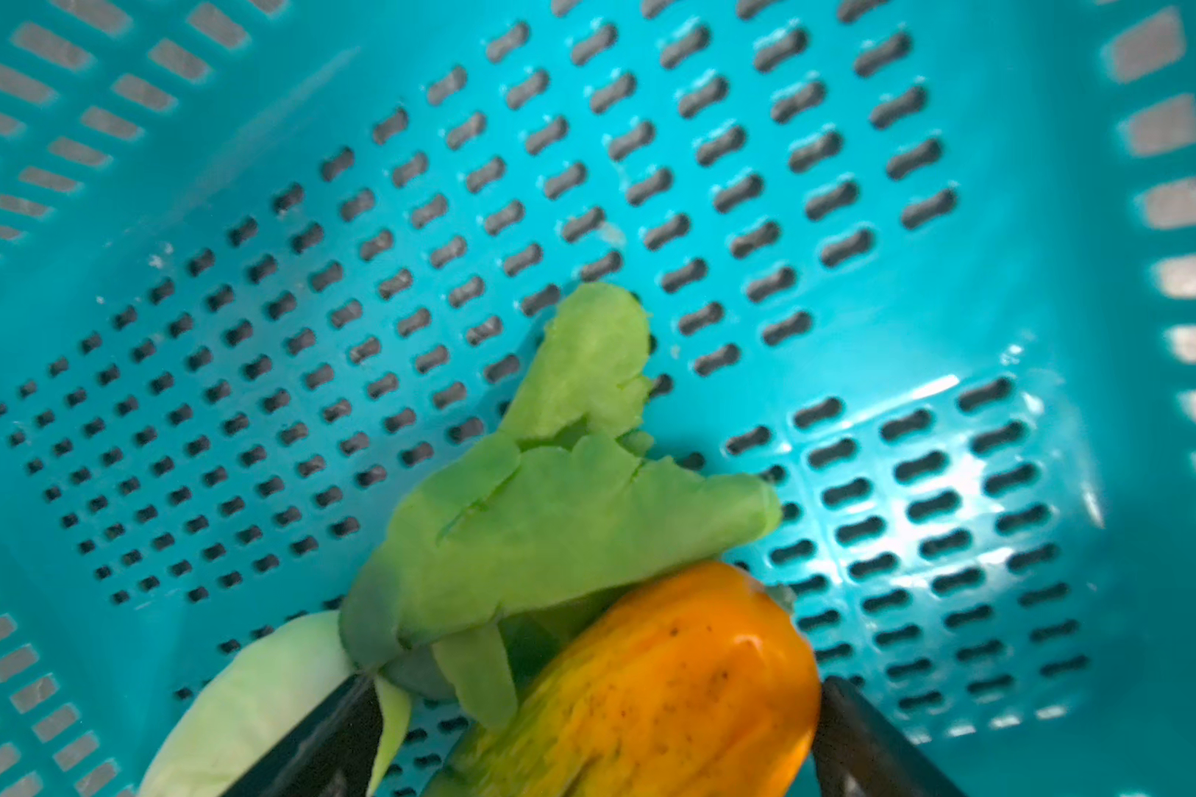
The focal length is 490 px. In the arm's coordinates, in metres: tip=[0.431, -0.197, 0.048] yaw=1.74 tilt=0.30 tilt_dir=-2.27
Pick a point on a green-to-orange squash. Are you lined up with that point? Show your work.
Green-to-orange squash: at (639, 770)
Going straight down, the gripper lands at: (588, 711)
Gap right in the image: about 0.011 m
Gap up in the image: about -0.001 m
Image right, in the arm's axes = (cos(yaw), sin(yaw)) = (cos(1.74), sin(1.74)) = (-0.168, 0.986)
Image up, in the arm's axes = (-sin(yaw), cos(yaw)) = (-0.986, -0.168)
Move = gap right * image right + gap up * image up = 0.011 * (-0.168, 0.986) + (-0.001) * (-0.986, -0.168) = (-0.001, 0.011) m
Goal = tip + move = (0.431, -0.197) + (-0.001, 0.011) = (0.430, -0.186) m
Distance to move = sqrt((-0.001)^2 + 0.011^2) = 0.011 m
Lined up (within 0.02 m)? 0.011 < 0.02, so yes
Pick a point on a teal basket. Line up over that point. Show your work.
Teal basket: at (242, 228)
Going straight down, the gripper lands at: (588, 711)
Gap right in the image: about -0.097 m
Gap up in the image: about 0.088 m
Image right, in the arm's axes = (cos(yaw), sin(yaw)) = (cos(1.74), sin(1.74)) = (-0.168, 0.986)
Image up, in the arm's axes = (-sin(yaw), cos(yaw)) = (-0.986, -0.168)
Move = gap right * image right + gap up * image up = -0.097 * (-0.168, 0.986) + 0.088 * (-0.986, -0.168) = (-0.070, -0.110) m
Goal = tip + move = (0.431, -0.197) + (-0.070, -0.110) = (0.361, -0.307) m
Distance to move = sqrt((-0.070)^2 + (-0.110)^2) = 0.130 m
Lined up to begin with (within 0.02 m)? 0.130 >= 0.02, so no
